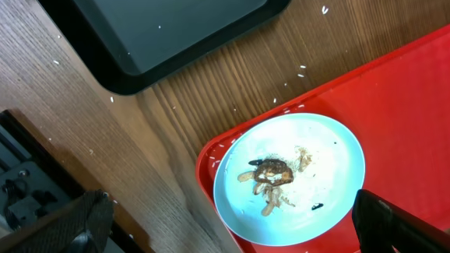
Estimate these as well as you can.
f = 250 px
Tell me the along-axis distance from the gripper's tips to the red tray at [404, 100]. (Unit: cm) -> The along-axis distance from the fingertips to the red tray at [404, 100] works out to 21.0 cm.
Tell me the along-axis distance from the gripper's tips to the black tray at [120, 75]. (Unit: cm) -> The along-axis distance from the fingertips to the black tray at [120, 75] works out to 16.8 cm.
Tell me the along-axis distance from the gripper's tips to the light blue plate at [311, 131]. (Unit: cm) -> The along-axis distance from the fingertips to the light blue plate at [311, 131] works out to 18.2 cm.
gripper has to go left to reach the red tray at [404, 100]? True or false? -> false
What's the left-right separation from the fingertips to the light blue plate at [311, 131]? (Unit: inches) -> Seen from the wrist camera, the light blue plate at [311, 131] is offset from the fingertips by 3.6 in right.
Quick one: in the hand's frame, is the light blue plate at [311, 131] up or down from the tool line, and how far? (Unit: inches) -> For the arm to point straight at the light blue plate at [311, 131], its up/down shift in gripper coordinates is 2.9 in down.
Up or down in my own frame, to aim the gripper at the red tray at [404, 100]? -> For pointing at the red tray at [404, 100], the required vertical shift in the gripper's frame is down.
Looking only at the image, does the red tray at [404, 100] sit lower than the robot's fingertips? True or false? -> False.
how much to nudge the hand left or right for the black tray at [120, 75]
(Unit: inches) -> In the left-right direction, the black tray at [120, 75] is displaced from the claw by 4.3 in left.
